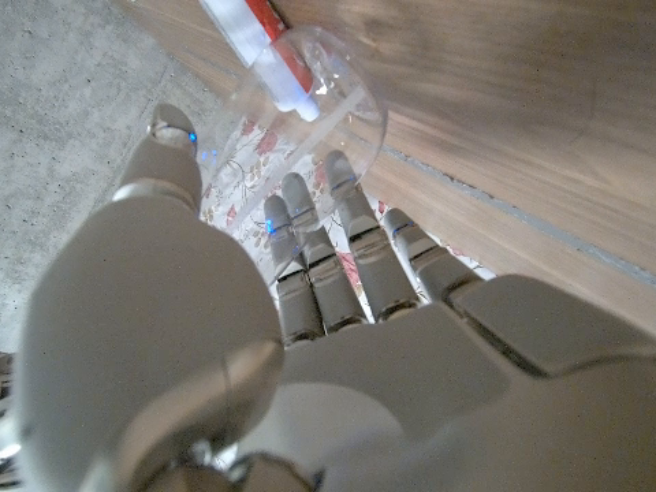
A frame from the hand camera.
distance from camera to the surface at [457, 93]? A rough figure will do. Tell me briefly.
The distance between the lens and the surface at [457, 93] is 15 cm.

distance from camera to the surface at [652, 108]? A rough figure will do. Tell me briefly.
The distance between the lens and the surface at [652, 108] is 10 cm.

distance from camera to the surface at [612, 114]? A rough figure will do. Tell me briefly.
The distance between the lens and the surface at [612, 114] is 11 cm.

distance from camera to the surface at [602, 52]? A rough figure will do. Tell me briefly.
The distance between the lens and the surface at [602, 52] is 9 cm.

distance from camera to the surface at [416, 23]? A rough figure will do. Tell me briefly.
The distance between the lens and the surface at [416, 23] is 12 cm.

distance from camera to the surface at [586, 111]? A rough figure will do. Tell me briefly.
The distance between the lens and the surface at [586, 111] is 11 cm.

